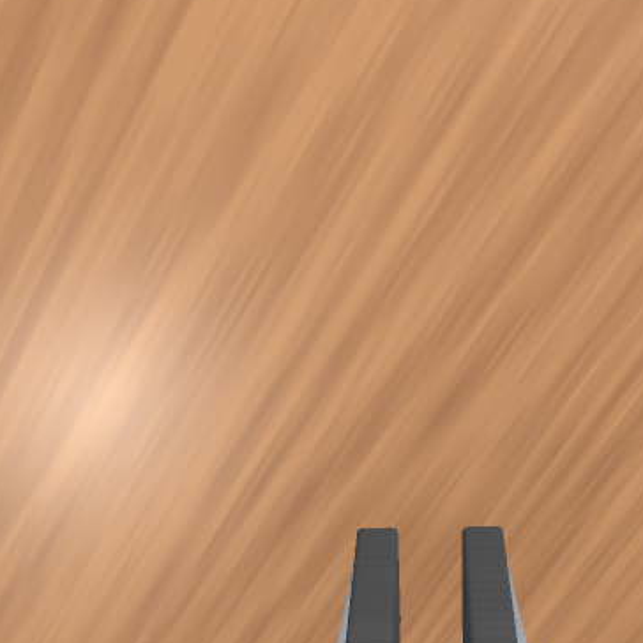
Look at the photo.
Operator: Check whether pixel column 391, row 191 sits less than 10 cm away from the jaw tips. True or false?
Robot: True
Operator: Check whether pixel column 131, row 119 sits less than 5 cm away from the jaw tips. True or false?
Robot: False
